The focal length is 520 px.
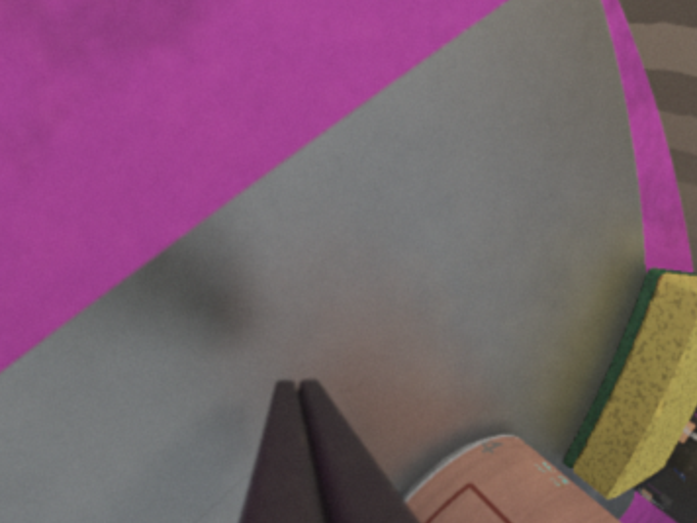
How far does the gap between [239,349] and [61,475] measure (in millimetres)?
50

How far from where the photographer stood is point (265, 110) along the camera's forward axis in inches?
3.62

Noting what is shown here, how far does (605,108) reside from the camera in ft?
0.469

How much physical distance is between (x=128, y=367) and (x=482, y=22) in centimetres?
10.7

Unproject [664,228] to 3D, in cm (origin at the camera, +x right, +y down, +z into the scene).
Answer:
(13.2, -1.0, 19.2)

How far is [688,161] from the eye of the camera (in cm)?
57.8

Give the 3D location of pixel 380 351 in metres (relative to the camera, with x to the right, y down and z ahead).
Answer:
(0.008, 0.022, 0.128)

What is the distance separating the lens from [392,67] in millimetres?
102

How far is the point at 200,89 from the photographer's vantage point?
84 millimetres

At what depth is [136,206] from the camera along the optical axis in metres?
0.086

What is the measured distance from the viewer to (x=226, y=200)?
0.310 ft

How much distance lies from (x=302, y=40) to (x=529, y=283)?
9.7 cm

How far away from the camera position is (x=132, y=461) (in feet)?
0.342
